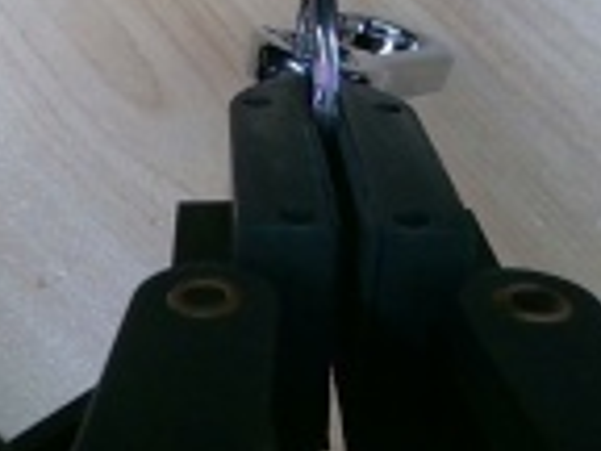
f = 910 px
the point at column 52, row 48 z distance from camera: 6.6 in
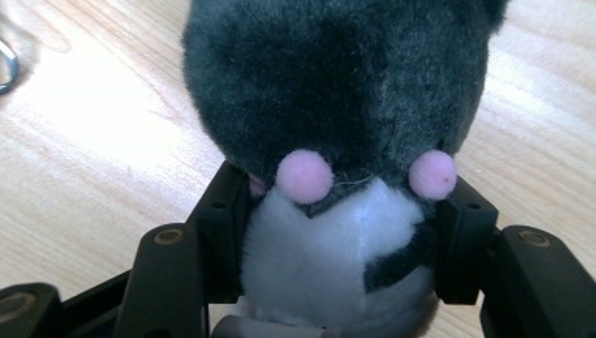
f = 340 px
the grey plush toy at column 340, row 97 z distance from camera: 2.7 in
